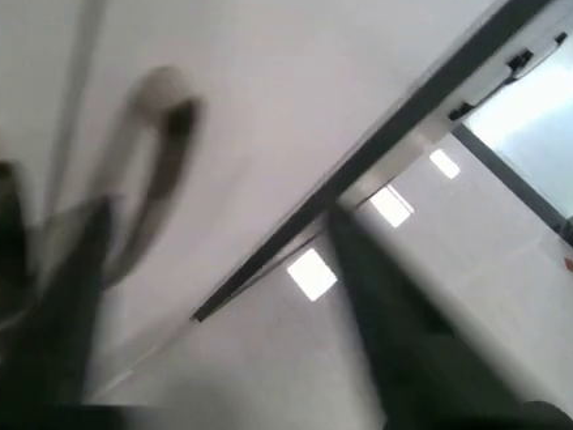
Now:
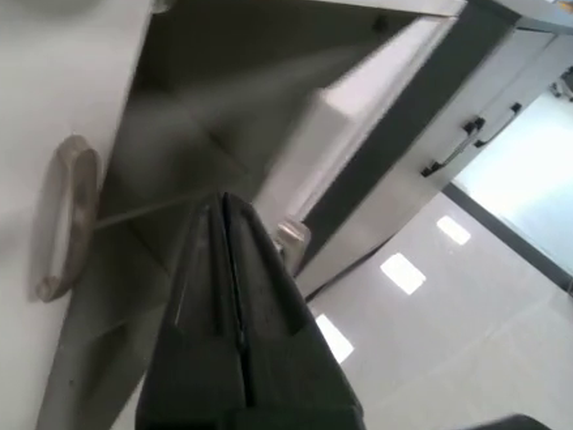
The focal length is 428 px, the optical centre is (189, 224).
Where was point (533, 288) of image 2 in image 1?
[525, 229]
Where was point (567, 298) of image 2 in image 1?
[557, 240]
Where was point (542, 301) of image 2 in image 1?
[533, 242]
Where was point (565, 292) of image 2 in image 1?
[557, 233]
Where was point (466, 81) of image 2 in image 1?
[547, 5]
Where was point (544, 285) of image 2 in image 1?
[537, 226]
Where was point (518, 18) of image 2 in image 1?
out of view
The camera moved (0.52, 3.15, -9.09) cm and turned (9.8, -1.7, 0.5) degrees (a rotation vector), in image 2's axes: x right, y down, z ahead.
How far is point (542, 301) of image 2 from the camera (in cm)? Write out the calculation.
Same point in image 1: (533, 242)
Lens distortion: small
With the camera's turn undone = (533, 242) rotated by (-9.8, 1.7, -0.5) degrees = (563, 315)
Disparity in x = 563 − 542 = 21 px
Pixels from centre = 563 − 189 = 374 px
Depth = (focal length × move right − pixels from centre × move ahead) ÷ disparity = (428 × 0.52 − 374 × (-9.09)) ÷ 21 = (222.56 − (-3399.66)) ÷ 21 = 3622.22 ÷ 21 = 172.5 cm
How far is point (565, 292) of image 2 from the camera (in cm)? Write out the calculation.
Same point in image 1: (557, 233)
Lens distortion: too large to triangulate
Depth by eye ≈ 182.4 cm
